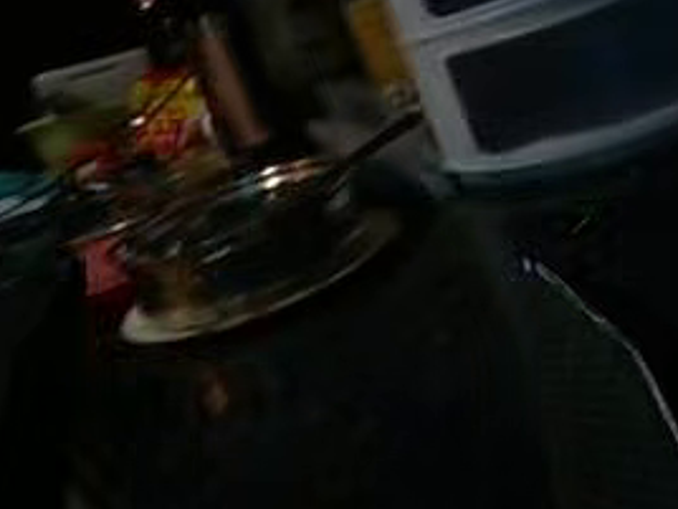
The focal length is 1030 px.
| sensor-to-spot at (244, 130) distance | 101.5 cm |
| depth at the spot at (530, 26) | 66.5 cm |
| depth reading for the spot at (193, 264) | 62.0 cm |
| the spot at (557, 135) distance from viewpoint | 67.1 cm |
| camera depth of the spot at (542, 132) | 67.8 cm |
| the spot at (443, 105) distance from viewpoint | 69.8 cm |
